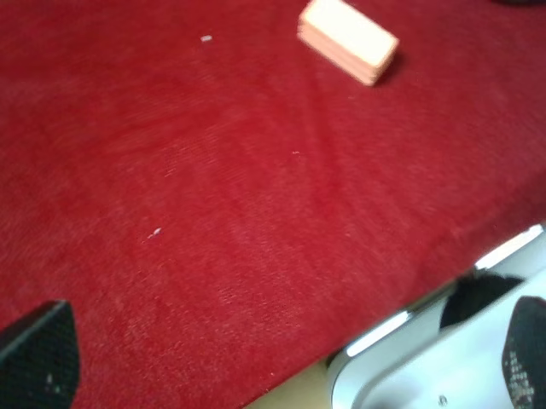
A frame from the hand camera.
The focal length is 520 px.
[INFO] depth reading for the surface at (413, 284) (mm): 372
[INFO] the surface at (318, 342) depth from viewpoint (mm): 365
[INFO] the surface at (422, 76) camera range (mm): 395
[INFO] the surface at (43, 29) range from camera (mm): 397
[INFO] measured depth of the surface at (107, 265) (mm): 371
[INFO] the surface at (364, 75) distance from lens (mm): 379
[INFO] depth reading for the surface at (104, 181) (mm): 381
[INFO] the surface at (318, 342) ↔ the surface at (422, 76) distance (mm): 213
